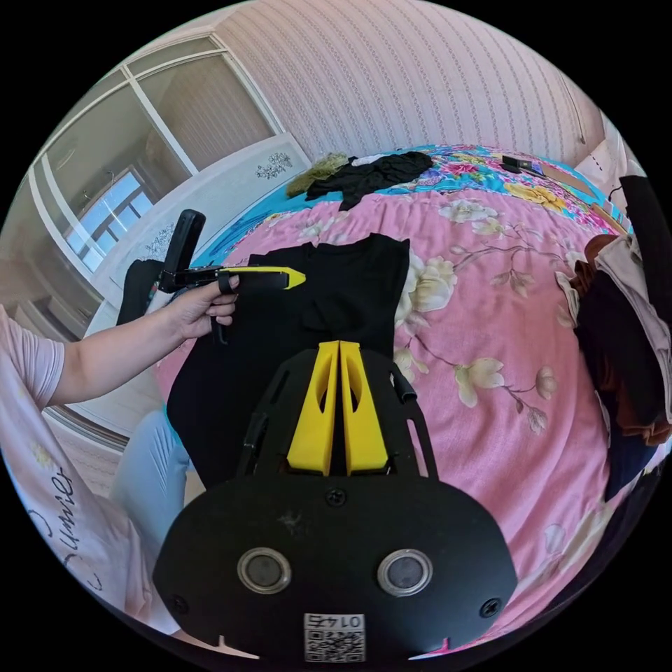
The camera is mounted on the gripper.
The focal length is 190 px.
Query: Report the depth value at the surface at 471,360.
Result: 16.7 cm
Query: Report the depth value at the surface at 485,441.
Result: 12.3 cm
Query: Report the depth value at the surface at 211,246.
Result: 94.3 cm
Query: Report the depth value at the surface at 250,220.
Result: 94.2 cm
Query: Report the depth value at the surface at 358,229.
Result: 38.3 cm
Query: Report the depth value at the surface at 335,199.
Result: 56.9 cm
